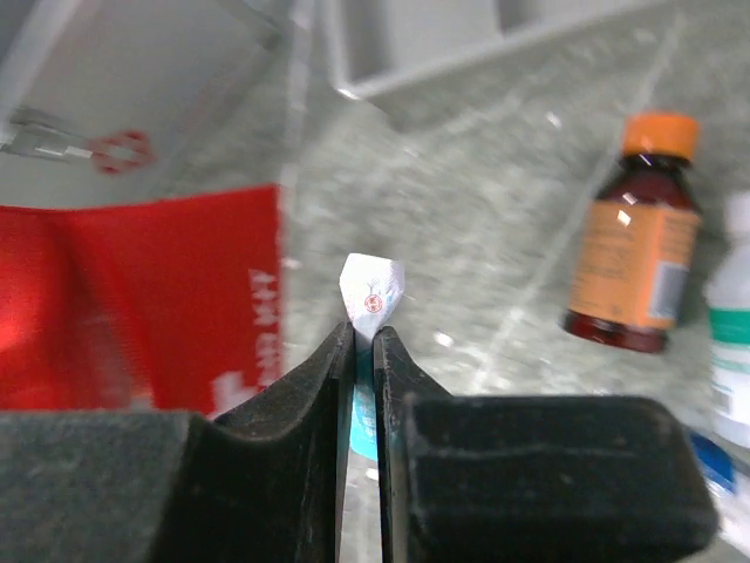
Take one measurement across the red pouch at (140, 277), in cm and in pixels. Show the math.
True size ≈ 8.0 cm
Endpoints: (140, 205), (140, 399)
Size in pixels = 399 - 205 = 194 px
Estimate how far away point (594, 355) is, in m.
0.231
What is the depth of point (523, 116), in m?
0.245
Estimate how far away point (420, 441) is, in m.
0.032
